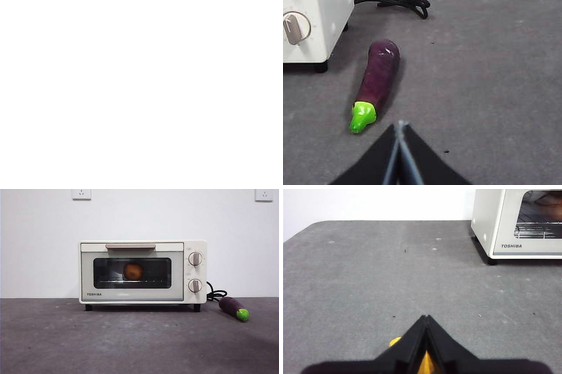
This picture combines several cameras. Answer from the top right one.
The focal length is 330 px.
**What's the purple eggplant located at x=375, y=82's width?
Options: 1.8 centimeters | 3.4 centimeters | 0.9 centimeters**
3.4 centimeters

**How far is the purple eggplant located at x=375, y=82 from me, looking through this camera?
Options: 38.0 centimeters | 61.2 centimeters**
38.0 centimeters

